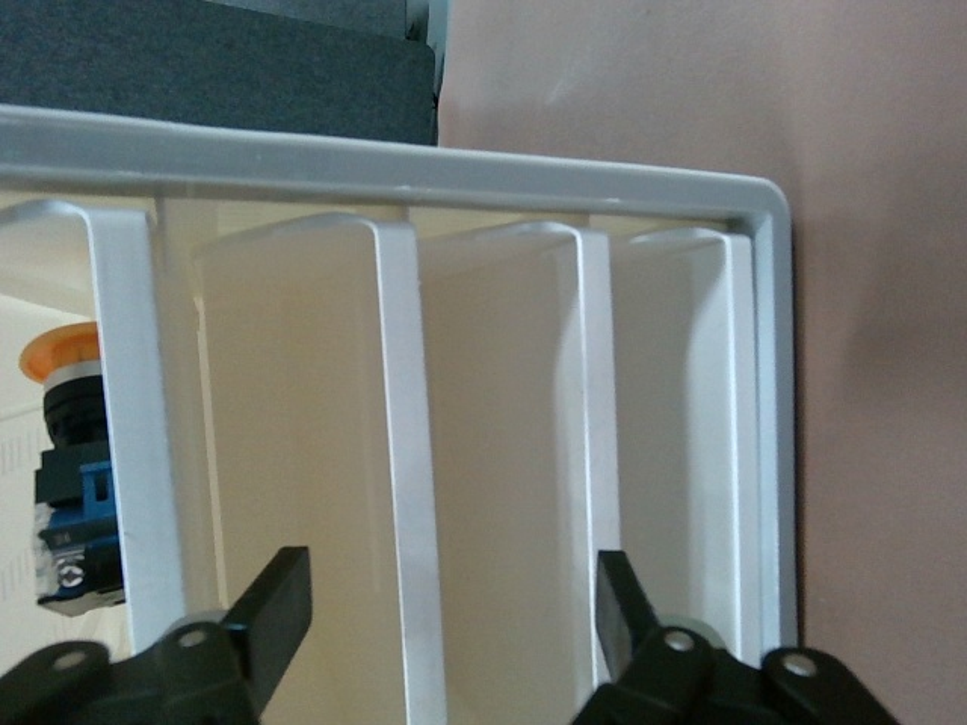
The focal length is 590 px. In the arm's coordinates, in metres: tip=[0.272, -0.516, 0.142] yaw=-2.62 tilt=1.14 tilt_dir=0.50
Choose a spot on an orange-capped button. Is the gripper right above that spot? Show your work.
Orange-capped button: at (68, 453)
Where the gripper would land: (451, 590)
Offset right in the image ≈ -0.033 m
Offset up in the image ≈ 0.043 m
Image right, in the arm's axes = (cos(yaw), sin(yaw)) = (cos(-2.62), sin(-2.62)) = (-0.867, -0.498)
Image up, in the arm's axes = (-sin(yaw), cos(yaw)) = (0.498, -0.867)
Move = offset right × image right + offset up × image up = -0.033 × (-0.867, -0.498) + 0.043 × (0.498, -0.867) = (0.050, -0.021) m
New position = tip + move = (0.272, -0.516) + (0.050, -0.021) = (0.322, -0.537) m
Distance to move = √(0.050² + (-0.021)²) = 0.054 m
Lined up (within 0.02 m)? 0.054 ≥ 0.02, so no
